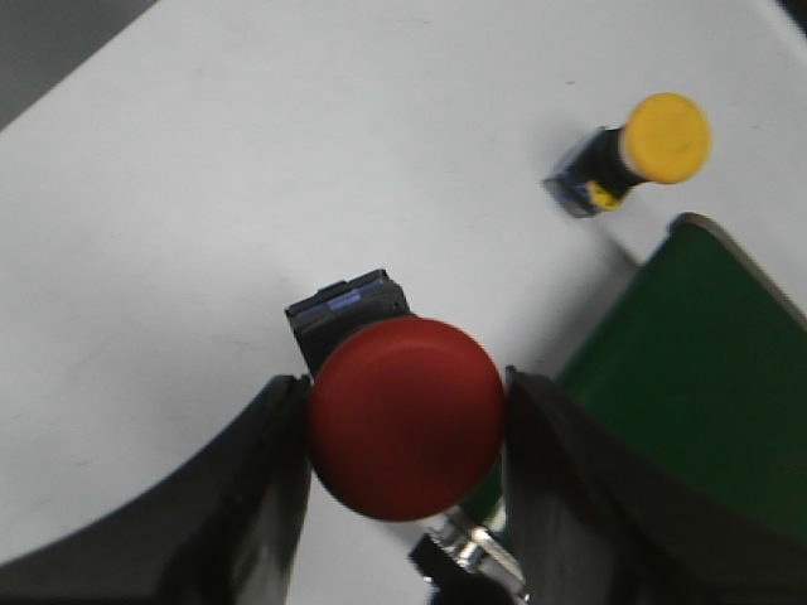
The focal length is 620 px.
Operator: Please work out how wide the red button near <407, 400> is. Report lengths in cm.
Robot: 3.6
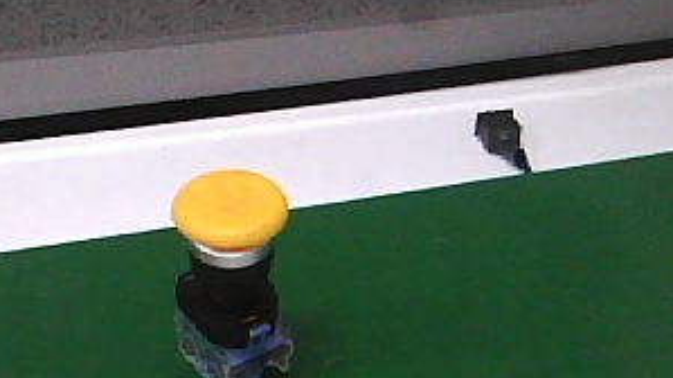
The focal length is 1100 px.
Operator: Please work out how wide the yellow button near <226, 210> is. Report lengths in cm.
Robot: 3.6
